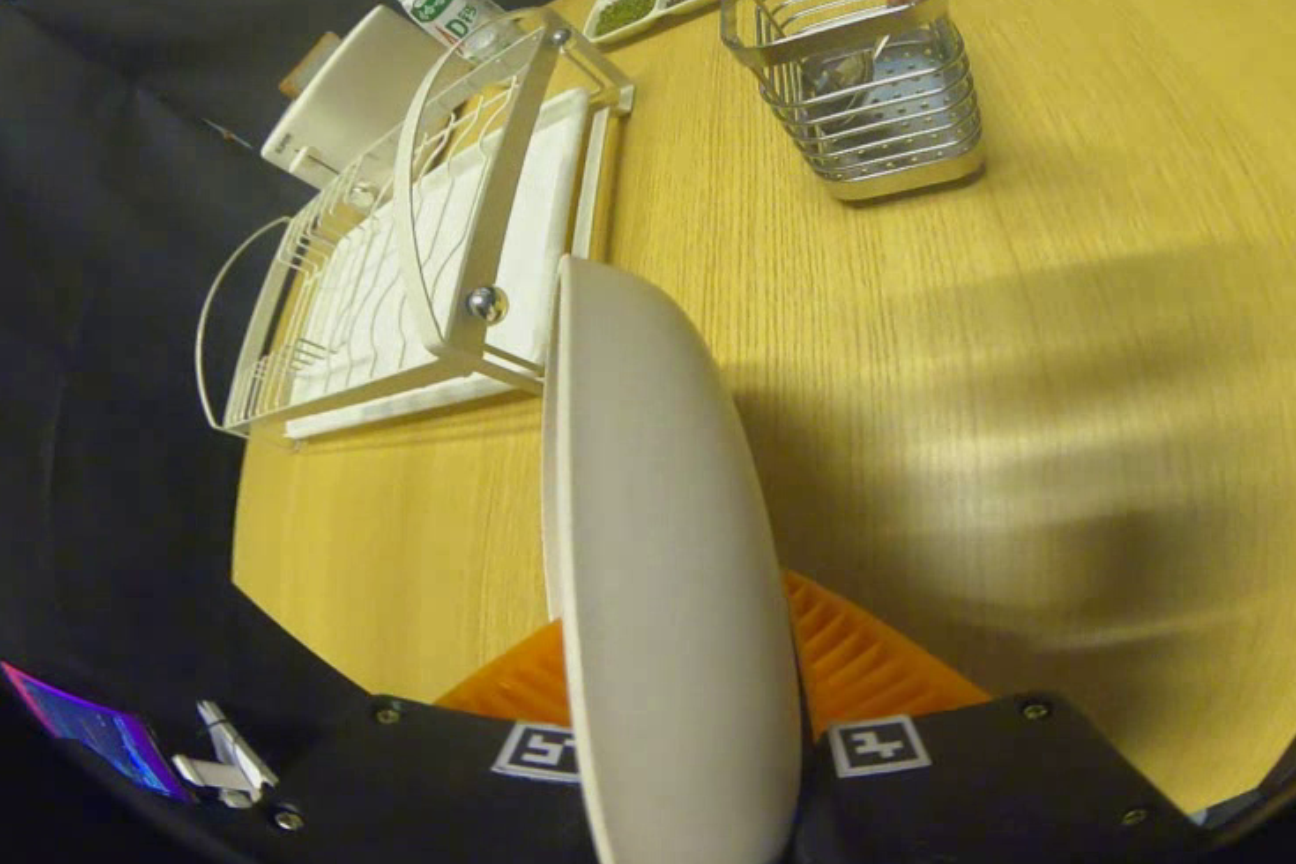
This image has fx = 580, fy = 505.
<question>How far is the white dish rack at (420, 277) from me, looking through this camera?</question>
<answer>The z-distance from the camera to the white dish rack at (420, 277) is 0.190 m.</answer>
